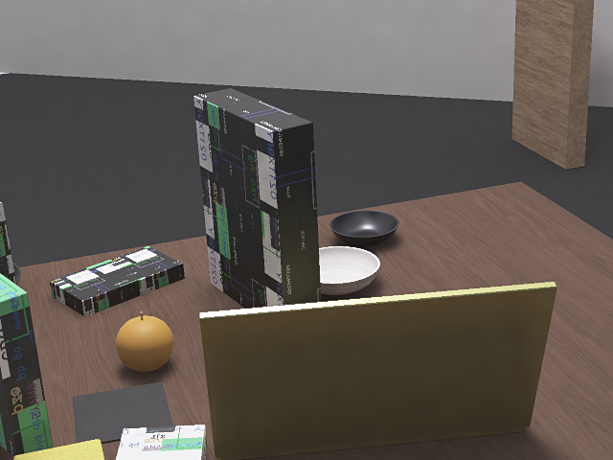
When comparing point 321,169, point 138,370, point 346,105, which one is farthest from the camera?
point 346,105

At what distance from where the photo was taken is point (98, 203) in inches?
149.42

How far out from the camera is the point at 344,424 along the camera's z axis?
1.06 metres

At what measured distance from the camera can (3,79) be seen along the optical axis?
5.54 m

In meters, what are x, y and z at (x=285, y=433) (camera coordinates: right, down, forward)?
(-0.021, 0.203, 1.061)

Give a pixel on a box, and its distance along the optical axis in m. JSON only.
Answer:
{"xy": [116, 281], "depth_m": 1.432}

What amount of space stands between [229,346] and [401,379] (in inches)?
6.95

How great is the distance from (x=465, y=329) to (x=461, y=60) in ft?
12.73

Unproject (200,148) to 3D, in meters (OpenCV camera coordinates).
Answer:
(-0.138, -0.107, 1.387)

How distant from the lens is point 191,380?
4.036 feet

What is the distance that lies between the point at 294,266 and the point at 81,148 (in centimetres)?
326.6

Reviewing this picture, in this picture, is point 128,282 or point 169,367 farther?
point 128,282

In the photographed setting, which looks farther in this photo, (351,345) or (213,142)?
(213,142)

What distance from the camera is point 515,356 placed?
1.02 meters

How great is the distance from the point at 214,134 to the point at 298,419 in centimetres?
43.8

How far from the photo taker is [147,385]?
4.003ft

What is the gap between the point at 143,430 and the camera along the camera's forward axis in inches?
42.85

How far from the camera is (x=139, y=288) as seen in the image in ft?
4.72

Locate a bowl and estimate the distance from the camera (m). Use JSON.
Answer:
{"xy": [364, 227], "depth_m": 1.607}
